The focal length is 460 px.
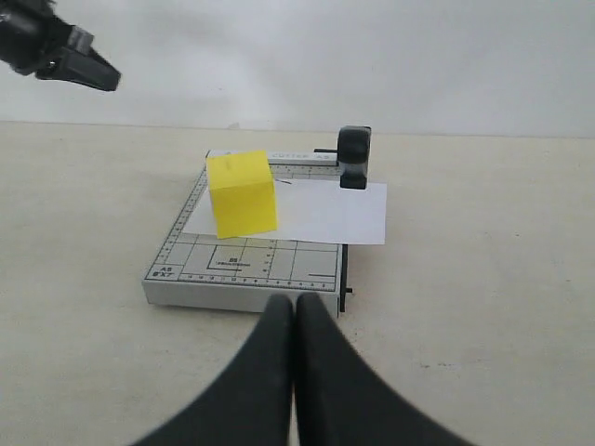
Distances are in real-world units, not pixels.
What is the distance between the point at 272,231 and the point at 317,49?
29.2cm

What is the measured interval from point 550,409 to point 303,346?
331mm

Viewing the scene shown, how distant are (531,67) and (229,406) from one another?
2.104 feet

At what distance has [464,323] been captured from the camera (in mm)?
402

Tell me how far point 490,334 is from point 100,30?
62.3 cm

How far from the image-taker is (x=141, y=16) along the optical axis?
0.630 meters

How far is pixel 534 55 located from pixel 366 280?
373 millimetres

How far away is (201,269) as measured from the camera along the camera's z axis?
16.48 inches

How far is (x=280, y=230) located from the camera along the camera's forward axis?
45.5cm

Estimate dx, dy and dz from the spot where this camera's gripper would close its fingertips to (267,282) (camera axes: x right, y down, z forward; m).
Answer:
(-0.025, 0.038, 0.281)

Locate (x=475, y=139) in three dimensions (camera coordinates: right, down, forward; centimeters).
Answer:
(25.4, -9.0, 65.3)

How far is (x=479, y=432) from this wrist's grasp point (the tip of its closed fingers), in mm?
277

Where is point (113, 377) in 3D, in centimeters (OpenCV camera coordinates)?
(-14.9, 14.2, 37.8)

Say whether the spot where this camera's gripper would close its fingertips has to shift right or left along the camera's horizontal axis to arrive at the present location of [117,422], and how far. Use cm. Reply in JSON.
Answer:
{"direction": "left", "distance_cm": 13.3}

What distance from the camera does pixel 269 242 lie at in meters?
0.443

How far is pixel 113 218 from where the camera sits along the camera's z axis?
1.803ft

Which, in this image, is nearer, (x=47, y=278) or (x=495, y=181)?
(x=47, y=278)

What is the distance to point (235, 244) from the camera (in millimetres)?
443

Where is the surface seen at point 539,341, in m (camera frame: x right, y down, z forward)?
(0.202, 0.115, 0.384)

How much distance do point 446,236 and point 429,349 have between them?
148 mm

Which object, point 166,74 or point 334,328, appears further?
point 166,74

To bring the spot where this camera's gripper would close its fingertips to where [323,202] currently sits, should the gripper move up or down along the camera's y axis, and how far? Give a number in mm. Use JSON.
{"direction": "up", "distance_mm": 33}

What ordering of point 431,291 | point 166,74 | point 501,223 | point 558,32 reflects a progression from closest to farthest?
point 431,291, point 501,223, point 558,32, point 166,74

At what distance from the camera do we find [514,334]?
0.391 meters

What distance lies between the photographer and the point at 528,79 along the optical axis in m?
0.602

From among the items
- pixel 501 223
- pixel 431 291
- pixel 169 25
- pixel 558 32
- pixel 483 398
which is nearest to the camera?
pixel 483 398

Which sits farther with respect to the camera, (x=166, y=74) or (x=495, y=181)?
(x=166, y=74)
